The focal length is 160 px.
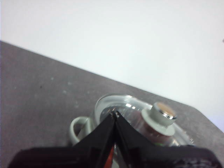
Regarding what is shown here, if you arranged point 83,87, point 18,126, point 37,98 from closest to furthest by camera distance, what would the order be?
point 18,126 → point 37,98 → point 83,87

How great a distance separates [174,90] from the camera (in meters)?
1.032

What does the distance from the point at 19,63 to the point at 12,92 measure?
190 millimetres

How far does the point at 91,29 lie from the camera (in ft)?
2.377

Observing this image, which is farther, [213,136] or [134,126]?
[213,136]

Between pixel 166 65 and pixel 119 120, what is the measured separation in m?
0.876

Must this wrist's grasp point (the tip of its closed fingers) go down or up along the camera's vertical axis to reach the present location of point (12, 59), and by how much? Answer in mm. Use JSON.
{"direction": "up", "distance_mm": 117}

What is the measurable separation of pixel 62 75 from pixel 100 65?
9.21 inches

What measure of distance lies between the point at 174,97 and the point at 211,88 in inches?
10.49

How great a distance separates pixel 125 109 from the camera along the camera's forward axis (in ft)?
1.282

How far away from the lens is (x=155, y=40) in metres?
0.829

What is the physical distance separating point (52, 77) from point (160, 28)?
0.568 metres

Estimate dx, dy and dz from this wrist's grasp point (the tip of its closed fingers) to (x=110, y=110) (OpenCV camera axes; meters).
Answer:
(-0.010, 0.031, 0.222)

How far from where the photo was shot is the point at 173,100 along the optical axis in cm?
106.3

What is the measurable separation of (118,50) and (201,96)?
0.697 m

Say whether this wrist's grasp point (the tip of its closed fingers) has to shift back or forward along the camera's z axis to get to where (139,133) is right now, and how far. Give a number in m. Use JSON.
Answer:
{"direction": "back", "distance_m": 0.041}

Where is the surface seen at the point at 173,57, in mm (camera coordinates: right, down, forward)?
(332, -151, 905)

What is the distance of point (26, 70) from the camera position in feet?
1.816

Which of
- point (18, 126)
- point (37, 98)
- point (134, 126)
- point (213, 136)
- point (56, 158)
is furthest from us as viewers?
point (213, 136)

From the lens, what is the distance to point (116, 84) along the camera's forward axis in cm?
84.3

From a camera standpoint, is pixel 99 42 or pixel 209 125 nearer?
pixel 99 42

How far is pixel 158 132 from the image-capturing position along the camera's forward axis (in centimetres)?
26.6

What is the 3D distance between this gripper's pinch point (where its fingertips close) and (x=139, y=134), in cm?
4.4

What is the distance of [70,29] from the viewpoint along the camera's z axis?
0.702 meters

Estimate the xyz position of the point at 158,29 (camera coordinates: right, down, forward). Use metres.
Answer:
(0.222, -0.277, 0.803)

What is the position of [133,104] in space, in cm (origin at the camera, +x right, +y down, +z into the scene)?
(4.7, 5.1, 40.0)
